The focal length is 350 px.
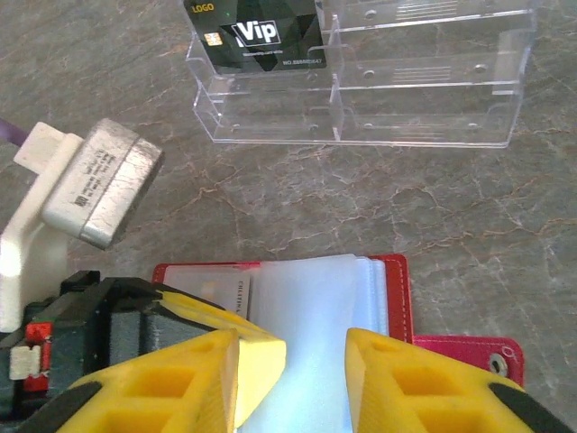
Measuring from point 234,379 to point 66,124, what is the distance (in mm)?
349

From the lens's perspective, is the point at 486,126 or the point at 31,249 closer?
the point at 31,249

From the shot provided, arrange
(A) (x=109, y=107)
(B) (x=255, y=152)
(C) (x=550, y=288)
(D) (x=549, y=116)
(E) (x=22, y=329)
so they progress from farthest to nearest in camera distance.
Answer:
(A) (x=109, y=107), (B) (x=255, y=152), (D) (x=549, y=116), (C) (x=550, y=288), (E) (x=22, y=329)

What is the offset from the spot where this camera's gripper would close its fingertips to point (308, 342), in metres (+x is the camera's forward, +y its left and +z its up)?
(0.088, -0.008, -0.031)

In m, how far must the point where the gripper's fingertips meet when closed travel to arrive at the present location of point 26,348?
0.077

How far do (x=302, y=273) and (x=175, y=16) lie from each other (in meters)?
0.304

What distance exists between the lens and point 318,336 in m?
0.181

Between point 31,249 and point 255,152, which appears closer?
point 31,249

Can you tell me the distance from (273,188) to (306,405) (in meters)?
0.130

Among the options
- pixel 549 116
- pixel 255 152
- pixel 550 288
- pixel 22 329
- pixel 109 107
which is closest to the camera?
pixel 22 329

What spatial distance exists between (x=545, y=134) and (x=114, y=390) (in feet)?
0.751

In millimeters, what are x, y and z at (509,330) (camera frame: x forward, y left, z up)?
(164, -103, -55)

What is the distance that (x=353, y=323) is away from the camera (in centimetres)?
17.9

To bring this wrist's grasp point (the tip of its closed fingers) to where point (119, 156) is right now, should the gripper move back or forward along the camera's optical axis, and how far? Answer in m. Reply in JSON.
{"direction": "forward", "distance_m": 0.027}

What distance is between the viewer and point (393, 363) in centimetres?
7.2

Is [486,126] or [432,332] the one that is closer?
[432,332]

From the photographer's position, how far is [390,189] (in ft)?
0.688

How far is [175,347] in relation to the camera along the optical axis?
0.078 m

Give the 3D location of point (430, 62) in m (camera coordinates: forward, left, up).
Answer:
(0.234, -0.093, 0.101)

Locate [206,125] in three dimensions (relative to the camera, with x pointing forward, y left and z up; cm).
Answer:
(27.8, 6.8, 6.9)

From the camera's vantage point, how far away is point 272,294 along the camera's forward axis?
198 millimetres

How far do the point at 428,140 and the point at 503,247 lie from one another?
2.95 inches

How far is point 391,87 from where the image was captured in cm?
23.6

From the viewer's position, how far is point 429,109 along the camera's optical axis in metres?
0.221

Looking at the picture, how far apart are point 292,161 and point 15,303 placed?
0.549ft

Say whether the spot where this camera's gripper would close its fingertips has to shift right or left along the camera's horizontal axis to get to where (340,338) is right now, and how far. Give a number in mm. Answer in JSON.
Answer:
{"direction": "right", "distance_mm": 24}

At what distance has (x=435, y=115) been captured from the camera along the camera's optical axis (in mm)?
218
